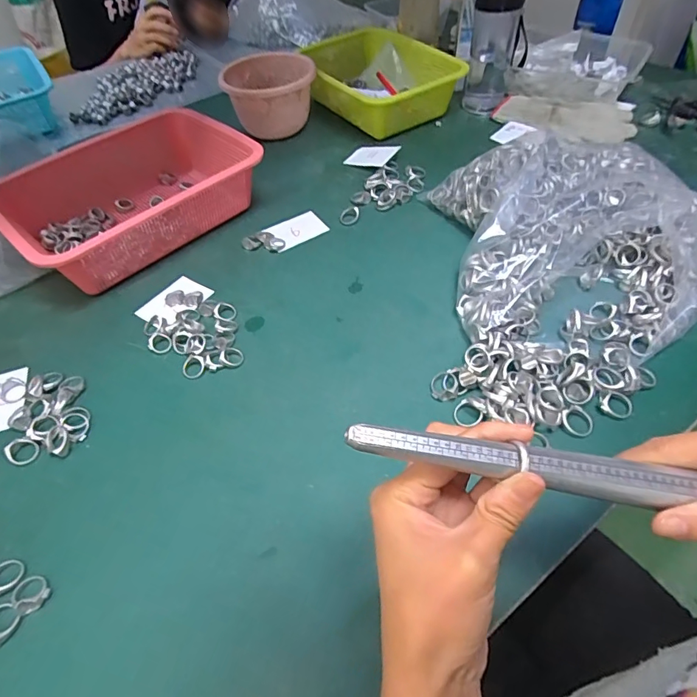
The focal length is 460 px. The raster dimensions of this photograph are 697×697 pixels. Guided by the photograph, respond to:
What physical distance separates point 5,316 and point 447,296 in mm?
505

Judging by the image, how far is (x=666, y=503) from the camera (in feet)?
0.733

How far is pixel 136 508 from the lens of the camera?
36.6 cm

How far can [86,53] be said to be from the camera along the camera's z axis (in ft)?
3.899

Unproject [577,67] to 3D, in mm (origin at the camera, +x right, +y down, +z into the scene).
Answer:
(383, -470, 805)

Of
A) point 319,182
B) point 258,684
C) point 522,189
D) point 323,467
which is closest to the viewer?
point 258,684

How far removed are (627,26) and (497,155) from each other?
602 millimetres

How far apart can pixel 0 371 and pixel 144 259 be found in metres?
0.202

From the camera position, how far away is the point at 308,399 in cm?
42.8

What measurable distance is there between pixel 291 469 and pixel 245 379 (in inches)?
4.29

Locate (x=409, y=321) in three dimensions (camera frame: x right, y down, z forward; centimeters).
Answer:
(6.3, -2.8, 48.7)

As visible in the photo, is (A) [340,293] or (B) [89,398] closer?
(B) [89,398]

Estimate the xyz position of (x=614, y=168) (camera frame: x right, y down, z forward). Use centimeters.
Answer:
(31.1, -21.1, 56.0)

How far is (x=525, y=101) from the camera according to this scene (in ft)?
2.510

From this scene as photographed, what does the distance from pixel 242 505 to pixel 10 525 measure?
7.48 inches

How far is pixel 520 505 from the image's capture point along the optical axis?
205 mm

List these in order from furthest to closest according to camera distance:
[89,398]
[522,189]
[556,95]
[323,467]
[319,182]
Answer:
[556,95], [319,182], [522,189], [89,398], [323,467]

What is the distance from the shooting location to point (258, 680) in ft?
0.950

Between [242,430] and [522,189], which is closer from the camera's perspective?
[242,430]

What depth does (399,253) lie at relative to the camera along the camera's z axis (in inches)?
22.09

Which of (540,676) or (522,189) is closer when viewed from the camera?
(540,676)

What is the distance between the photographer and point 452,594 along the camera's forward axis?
0.187 metres

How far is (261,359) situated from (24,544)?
24.5 centimetres
